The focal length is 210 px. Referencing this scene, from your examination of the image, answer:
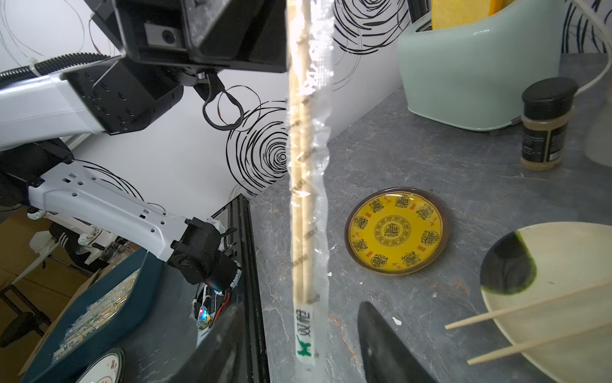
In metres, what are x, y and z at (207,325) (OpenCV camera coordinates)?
(-0.173, 0.234, 0.399)

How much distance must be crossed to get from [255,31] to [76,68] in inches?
7.68

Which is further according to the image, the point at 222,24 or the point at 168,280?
the point at 168,280

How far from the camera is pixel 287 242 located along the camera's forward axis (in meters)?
0.457

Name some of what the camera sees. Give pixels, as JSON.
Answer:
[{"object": "clear sleeve", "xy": [317, 199]}]

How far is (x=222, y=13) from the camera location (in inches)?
3.53

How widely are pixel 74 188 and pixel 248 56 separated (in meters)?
0.351

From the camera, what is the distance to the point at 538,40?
0.278 metres

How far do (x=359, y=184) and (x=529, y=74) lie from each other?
0.941 ft

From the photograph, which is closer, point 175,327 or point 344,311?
point 344,311

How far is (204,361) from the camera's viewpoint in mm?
63

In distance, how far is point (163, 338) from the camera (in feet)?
1.508

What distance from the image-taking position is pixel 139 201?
1.170 ft

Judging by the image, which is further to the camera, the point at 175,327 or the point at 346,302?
the point at 175,327

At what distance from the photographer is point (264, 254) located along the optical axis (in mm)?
470

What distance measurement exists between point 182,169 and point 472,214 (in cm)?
69.1

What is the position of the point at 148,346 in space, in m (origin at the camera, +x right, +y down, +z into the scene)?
(-0.331, 0.317, 0.468)

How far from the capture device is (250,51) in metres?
0.116
